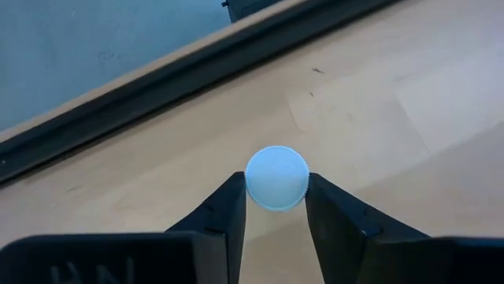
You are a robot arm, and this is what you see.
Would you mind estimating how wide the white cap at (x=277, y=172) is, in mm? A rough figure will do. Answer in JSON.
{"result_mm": 25}
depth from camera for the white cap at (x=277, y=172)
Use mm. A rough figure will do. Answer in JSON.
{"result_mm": 103}
